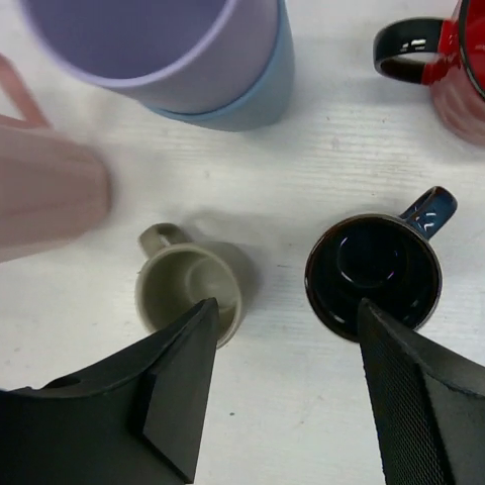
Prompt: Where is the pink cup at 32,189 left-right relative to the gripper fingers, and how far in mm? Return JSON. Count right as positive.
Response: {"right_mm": -126}

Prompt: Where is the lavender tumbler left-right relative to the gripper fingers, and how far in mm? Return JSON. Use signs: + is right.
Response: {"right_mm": -24}

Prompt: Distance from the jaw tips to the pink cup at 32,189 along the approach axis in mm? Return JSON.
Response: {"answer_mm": 66}

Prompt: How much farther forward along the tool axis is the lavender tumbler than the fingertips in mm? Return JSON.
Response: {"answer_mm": 39}

